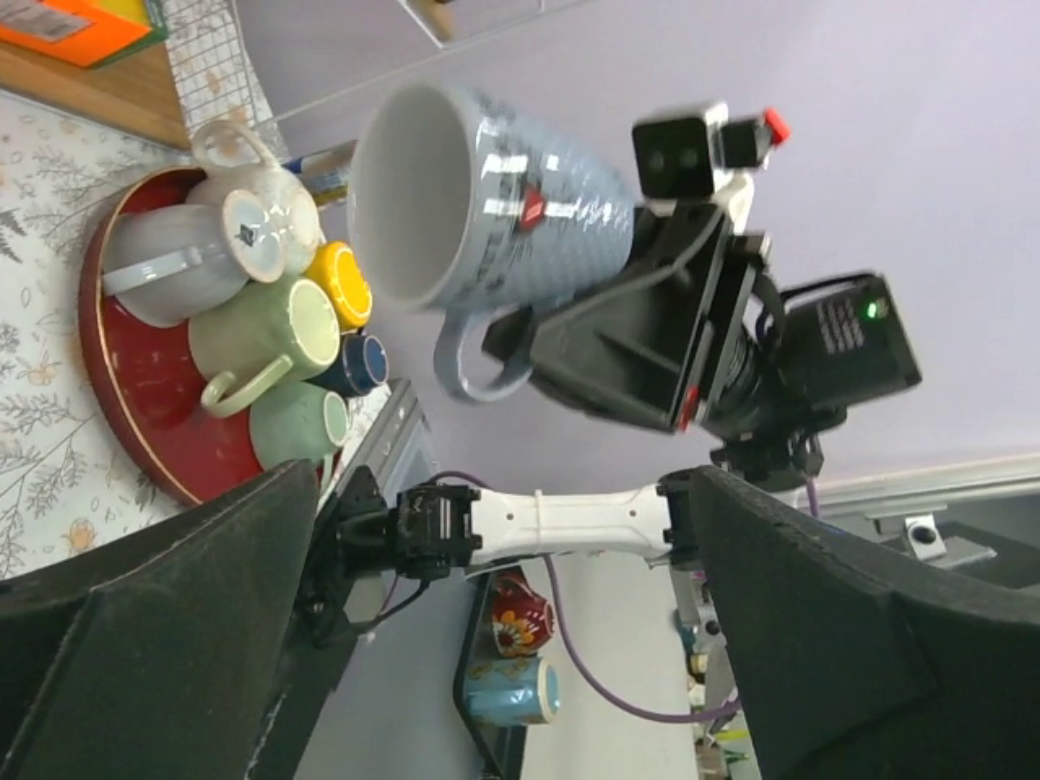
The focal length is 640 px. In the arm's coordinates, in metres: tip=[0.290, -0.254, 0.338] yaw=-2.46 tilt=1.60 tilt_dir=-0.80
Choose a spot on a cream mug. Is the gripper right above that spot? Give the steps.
Cream mug: pixel (280, 190)
Where the gripper would land: left of the image
Error right in the image ≈ 0.055 m
Error up in the image ≈ 0.373 m
Image right, in the arm's axes = (cos(yaw), sin(yaw)) = (cos(-2.46), sin(-2.46)) = (-0.777, -0.630)
Image up, in the arm's axes = (-sin(yaw), cos(yaw)) = (0.630, -0.777)
Move = error right · image right + error up · image up = 0.055 · (-0.777, -0.630) + 0.373 · (0.630, -0.777) = (0.192, -0.324) m
Goal = tip + move = (0.290, -0.254) + (0.192, -0.324) = (0.482, -0.578) m
Length of the move = √(0.192² + (-0.324)²) = 0.377 m
Lined up (within 0.02 m)? 0.377 ≥ 0.02, so no
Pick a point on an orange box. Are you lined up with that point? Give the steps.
Orange box: pixel (82, 33)
Where the gripper would land: left of the image
Error right in the image ≈ -0.087 m, ignoring height (the point only appears right of the landing spot because of the viewpoint)
Error up in the image ≈ 0.340 m
Image right, in the arm's axes = (cos(yaw), sin(yaw)) = (cos(-2.46), sin(-2.46)) = (-0.777, -0.630)
Image up, in the arm's axes = (-sin(yaw), cos(yaw)) = (0.630, -0.777)
Move = error right · image right + error up · image up = -0.087 · (-0.777, -0.630) + 0.340 · (0.630, -0.777) = (0.282, -0.209) m
Goal = tip + move = (0.290, -0.254) + (0.282, -0.209) = (0.572, -0.463) m
Length of the move = √(0.282² + (-0.209)²) = 0.351 m
Lined up (within 0.02 m)? 0.351 ≥ 0.02, so no
